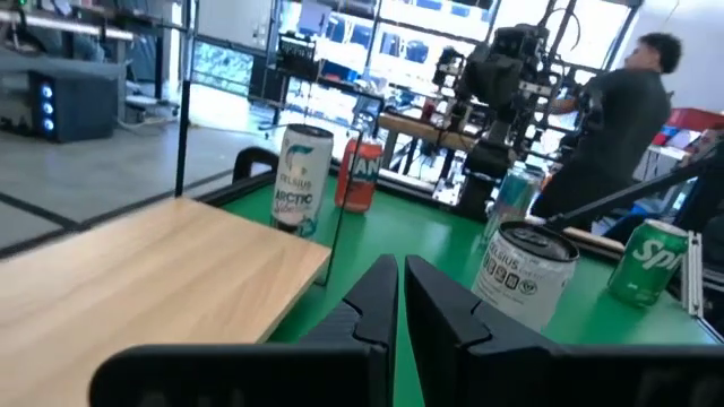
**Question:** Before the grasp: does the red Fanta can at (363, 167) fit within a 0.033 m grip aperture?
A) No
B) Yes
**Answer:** A

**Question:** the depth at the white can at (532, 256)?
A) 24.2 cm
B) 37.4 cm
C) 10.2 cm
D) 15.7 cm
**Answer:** A

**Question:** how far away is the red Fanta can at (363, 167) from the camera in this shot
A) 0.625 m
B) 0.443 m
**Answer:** A

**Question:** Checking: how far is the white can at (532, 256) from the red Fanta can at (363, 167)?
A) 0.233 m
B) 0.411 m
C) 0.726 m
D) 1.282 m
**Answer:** B

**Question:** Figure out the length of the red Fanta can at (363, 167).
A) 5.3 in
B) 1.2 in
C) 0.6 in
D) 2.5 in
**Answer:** A

